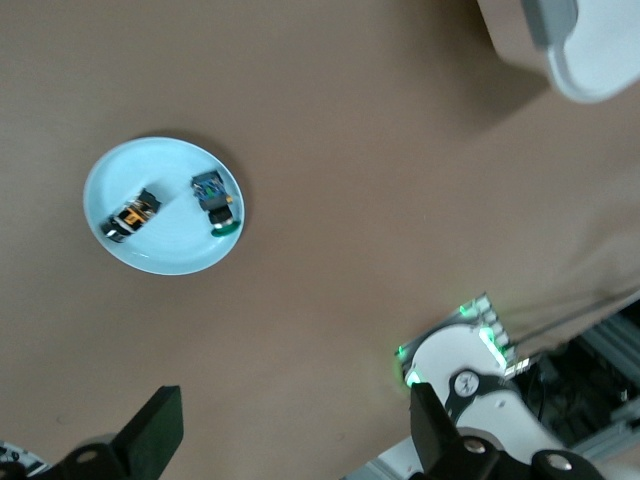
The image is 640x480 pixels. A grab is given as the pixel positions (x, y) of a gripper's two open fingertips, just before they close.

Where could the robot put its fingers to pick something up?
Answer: [[118, 193], [168, 209]]

